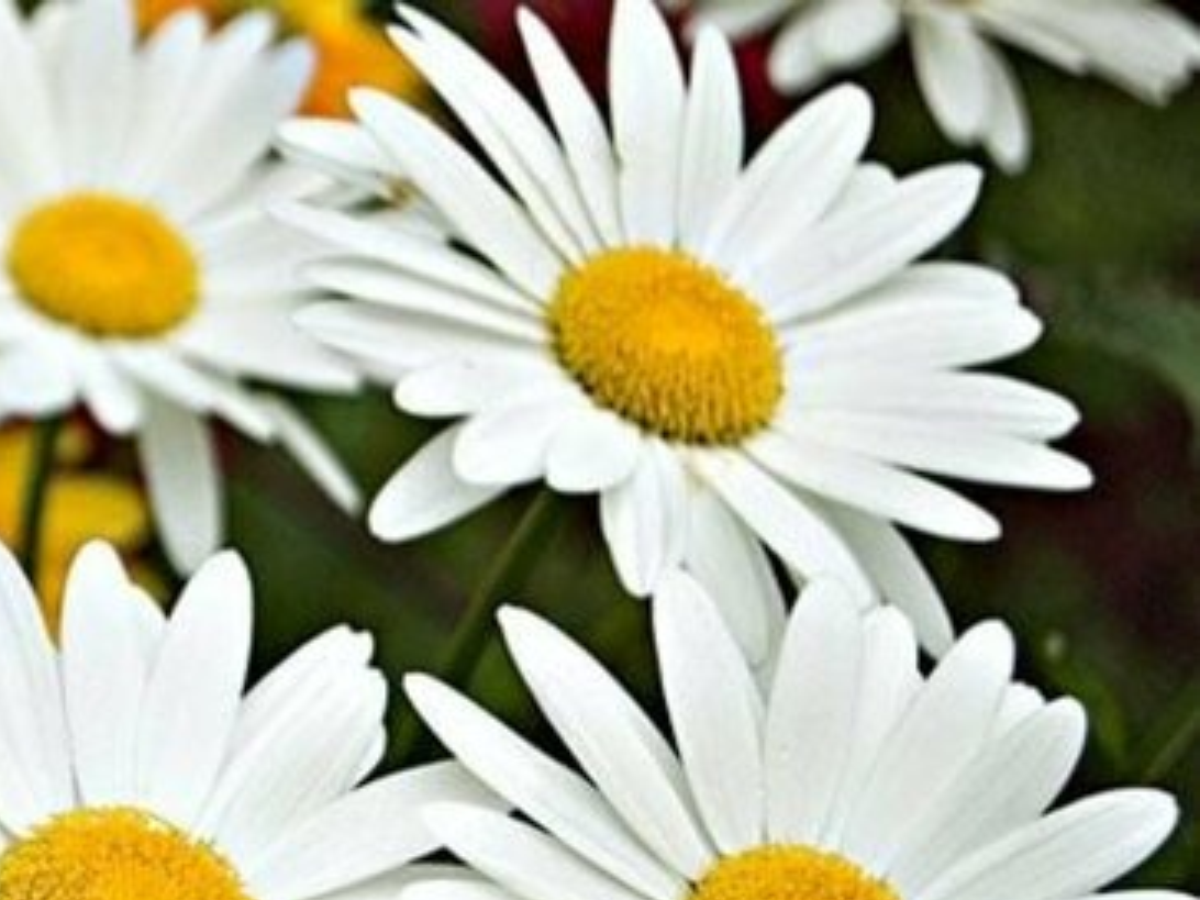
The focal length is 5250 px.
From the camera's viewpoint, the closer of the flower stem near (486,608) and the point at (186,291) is the flower stem near (486,608).
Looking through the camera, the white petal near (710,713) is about 18.0in away.
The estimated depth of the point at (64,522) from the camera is 24.2in.
